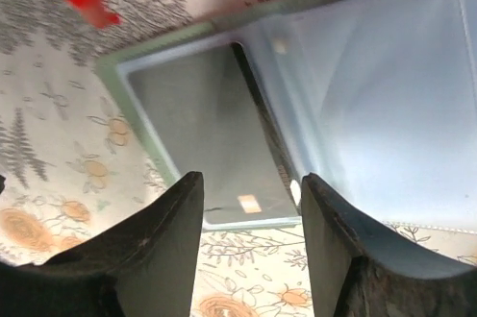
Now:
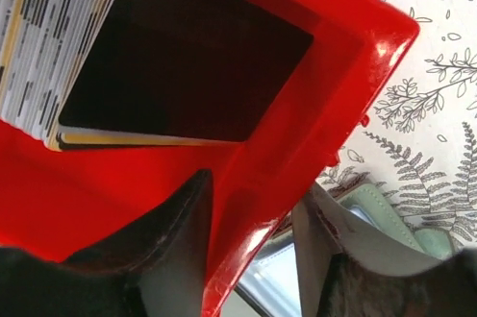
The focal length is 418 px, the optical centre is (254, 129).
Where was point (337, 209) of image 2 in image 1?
on the gripper
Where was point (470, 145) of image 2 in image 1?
out of view
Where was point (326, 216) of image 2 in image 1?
on the gripper
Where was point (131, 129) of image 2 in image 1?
out of view
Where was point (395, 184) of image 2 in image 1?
out of view
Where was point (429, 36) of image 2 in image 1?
out of view
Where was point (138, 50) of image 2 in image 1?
out of view
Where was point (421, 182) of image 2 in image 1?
out of view
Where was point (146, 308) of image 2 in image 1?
on the gripper
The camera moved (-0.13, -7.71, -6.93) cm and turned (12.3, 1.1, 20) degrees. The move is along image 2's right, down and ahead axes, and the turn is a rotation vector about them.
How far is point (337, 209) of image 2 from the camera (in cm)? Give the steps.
In image 1: it moves with the camera, so can't triangulate
Depth by eye ≈ 10.4 cm
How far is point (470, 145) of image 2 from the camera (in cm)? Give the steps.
In image 1: out of view, so can't triangulate
Depth by eye ≈ 18.9 cm
